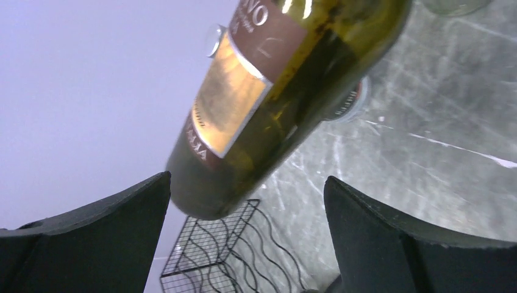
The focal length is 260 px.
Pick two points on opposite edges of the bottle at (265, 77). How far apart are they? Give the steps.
Real size ≈ 6.7 cm
Endpoints: (222, 38), (317, 124)
Apparent size = √((317 - 222)² + (124 - 38)²) = 128 px
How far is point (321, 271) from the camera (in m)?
0.409
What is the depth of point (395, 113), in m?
0.351
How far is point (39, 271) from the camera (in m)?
0.060
